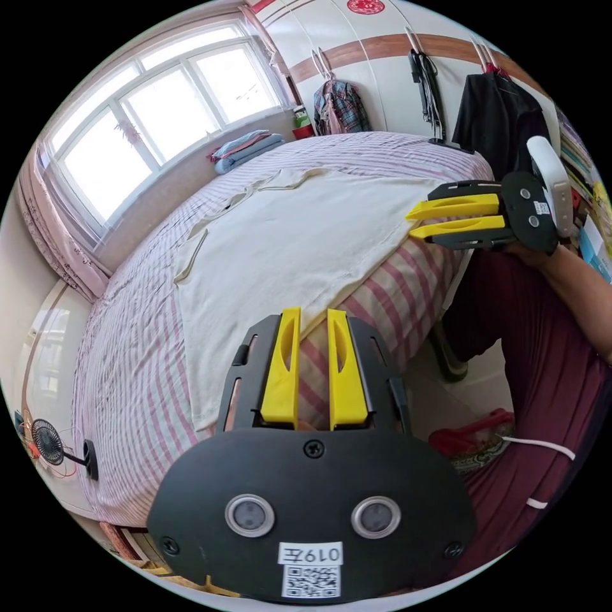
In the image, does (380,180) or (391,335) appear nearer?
(391,335)

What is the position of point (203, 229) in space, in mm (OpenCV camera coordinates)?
(-467, -361, 675)

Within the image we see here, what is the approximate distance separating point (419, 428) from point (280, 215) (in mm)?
1032

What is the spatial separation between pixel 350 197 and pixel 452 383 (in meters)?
0.963

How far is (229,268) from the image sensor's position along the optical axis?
406 millimetres

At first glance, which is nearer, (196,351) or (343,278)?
(343,278)

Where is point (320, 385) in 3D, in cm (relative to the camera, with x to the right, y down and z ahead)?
(1.8, 10.9, 24.7)

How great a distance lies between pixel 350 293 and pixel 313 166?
2.440ft

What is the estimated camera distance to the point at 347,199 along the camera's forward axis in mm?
390

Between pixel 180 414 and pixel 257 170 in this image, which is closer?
pixel 180 414

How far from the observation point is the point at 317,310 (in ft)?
0.815

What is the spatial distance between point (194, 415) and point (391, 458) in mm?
312

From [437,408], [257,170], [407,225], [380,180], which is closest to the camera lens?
[407,225]

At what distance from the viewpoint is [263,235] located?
426 mm

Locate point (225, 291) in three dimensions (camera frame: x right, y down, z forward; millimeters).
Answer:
(-177, -41, 362)

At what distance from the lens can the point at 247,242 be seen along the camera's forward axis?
1.437ft

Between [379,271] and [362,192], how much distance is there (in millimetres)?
276

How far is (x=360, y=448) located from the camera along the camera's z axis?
0.154ft

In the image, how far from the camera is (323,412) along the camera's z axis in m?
0.256

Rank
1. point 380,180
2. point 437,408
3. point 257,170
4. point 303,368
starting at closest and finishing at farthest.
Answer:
point 303,368, point 380,180, point 437,408, point 257,170

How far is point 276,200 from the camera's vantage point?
536 mm

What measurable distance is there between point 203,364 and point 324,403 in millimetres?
219

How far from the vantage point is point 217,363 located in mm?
272
